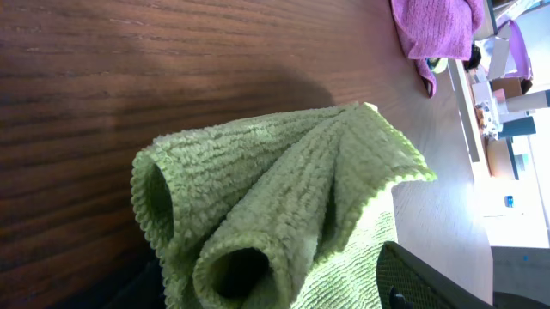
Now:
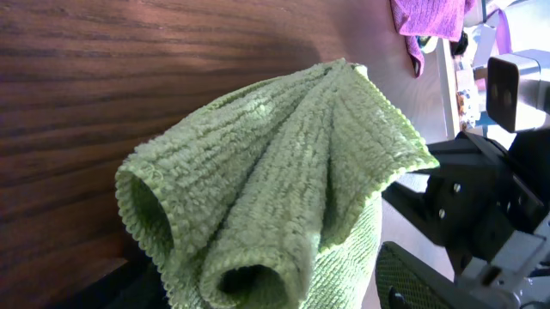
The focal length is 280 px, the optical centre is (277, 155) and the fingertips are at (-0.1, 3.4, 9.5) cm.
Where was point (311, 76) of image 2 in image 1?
[324, 114]
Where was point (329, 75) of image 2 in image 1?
[341, 114]
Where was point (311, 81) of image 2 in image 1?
[324, 117]
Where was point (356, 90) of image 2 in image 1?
[362, 118]
